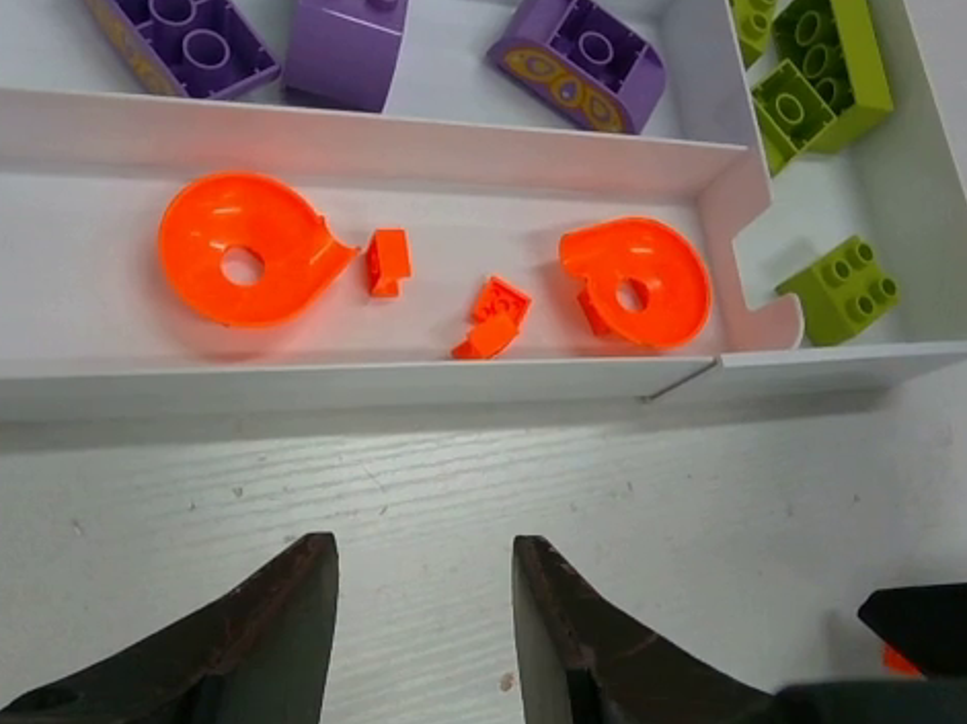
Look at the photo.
To hold on to the part of the white plastic tray located at x=35, y=171 with a single half-width crop, which side should I cut away, right or left?
Options: right | left
Answer: right
Which way must the camera pan, right or left, for the white plastic tray located at x=35, y=171 to arrive at the middle of the frame?
Options: right | left
Answer: left
